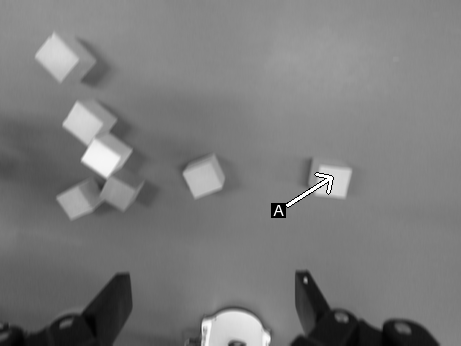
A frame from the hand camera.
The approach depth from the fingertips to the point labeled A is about 370 mm.
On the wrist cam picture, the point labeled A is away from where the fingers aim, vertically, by 10 mm up.
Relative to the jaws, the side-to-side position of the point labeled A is 204 mm to the right.
